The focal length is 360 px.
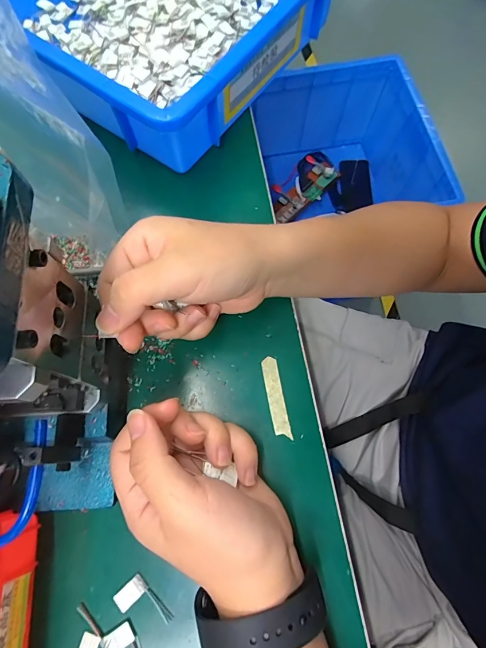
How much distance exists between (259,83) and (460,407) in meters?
0.376

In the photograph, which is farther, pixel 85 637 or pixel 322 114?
pixel 322 114

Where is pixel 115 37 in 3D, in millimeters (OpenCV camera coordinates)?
(-130, -292, 365)

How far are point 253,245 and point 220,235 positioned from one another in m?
0.022

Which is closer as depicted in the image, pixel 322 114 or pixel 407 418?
pixel 407 418

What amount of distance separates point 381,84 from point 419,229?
0.719m

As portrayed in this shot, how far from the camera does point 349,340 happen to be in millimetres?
469

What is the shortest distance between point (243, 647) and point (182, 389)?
0.523ft

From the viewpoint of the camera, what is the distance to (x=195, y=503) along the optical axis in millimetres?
181

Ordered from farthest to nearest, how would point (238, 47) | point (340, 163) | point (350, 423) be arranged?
point (340, 163)
point (350, 423)
point (238, 47)

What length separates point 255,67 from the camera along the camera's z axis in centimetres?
33.2

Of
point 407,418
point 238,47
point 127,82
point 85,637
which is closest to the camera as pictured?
point 85,637

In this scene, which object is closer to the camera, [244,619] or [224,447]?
[244,619]

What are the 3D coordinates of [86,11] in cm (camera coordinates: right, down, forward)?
(-17.4, -34.7, 39.7)

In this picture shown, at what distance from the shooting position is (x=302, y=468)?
0.870ft

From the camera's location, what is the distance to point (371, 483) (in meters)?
0.450

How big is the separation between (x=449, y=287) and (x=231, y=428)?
271mm

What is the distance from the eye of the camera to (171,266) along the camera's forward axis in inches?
7.74

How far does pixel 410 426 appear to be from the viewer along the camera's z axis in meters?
0.415

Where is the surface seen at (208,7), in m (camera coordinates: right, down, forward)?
(-0.036, -0.332, 0.375)

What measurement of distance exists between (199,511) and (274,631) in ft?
0.243

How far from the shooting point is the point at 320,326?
46.9cm

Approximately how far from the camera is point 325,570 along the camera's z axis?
24.7cm
